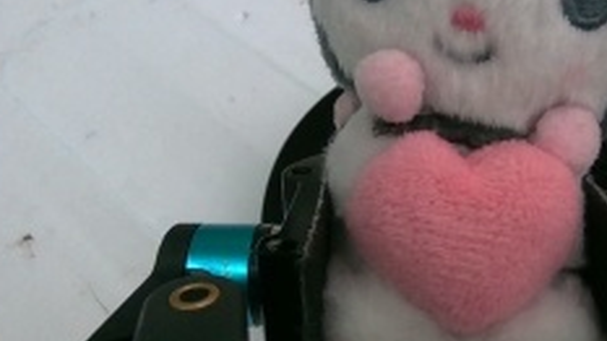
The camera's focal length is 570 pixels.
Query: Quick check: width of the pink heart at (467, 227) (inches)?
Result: 0.9
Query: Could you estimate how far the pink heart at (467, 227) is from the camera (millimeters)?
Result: 57
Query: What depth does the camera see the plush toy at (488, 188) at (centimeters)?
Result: 5.8
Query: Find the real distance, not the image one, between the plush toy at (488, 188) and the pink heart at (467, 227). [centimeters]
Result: 0.5
